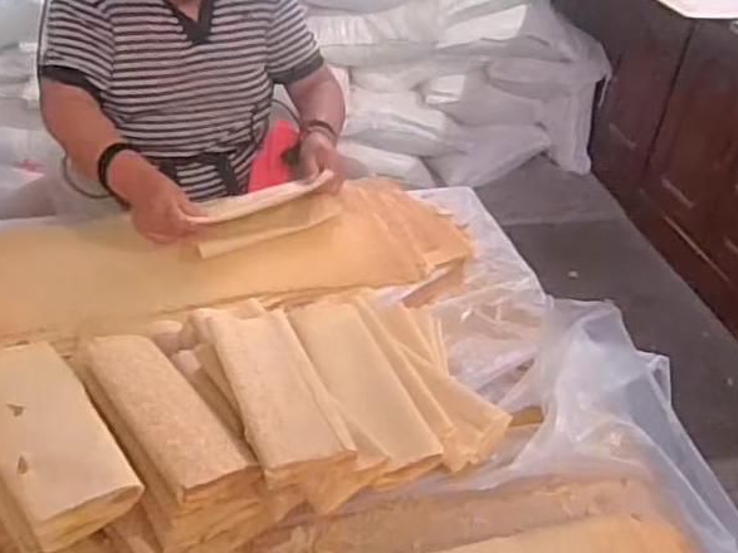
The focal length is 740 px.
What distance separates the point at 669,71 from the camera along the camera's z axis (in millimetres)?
2064

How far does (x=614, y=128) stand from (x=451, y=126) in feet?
1.703

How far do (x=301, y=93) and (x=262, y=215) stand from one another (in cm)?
39.3

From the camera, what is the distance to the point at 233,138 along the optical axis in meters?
1.470

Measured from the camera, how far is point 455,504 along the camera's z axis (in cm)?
83.3

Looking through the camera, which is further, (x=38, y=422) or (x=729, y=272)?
(x=729, y=272)

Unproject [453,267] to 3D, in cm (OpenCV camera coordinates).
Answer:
(13.7, -1.5, 119.7)

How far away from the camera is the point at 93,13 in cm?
127.6

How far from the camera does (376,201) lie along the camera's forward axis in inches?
52.86

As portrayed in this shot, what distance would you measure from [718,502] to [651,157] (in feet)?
4.879

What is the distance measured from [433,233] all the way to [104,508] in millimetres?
738

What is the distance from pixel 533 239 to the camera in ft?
7.236

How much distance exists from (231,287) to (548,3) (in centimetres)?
150.0

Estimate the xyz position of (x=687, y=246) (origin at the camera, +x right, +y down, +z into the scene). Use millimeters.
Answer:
(903, -84, 2060)

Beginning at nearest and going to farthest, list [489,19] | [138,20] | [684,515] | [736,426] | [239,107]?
[684,515] < [138,20] < [239,107] < [736,426] < [489,19]

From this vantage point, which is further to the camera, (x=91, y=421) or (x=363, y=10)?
(x=363, y=10)

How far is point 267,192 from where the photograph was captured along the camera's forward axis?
1.260 m

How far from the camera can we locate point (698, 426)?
5.918 feet

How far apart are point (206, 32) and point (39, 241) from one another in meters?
0.493

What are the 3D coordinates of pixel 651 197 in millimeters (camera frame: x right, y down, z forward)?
(851, -236, 2187)

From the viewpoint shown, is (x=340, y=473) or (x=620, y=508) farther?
(x=620, y=508)

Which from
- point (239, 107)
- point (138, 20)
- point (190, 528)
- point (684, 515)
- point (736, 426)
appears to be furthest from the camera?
point (736, 426)

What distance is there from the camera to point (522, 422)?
0.943 meters
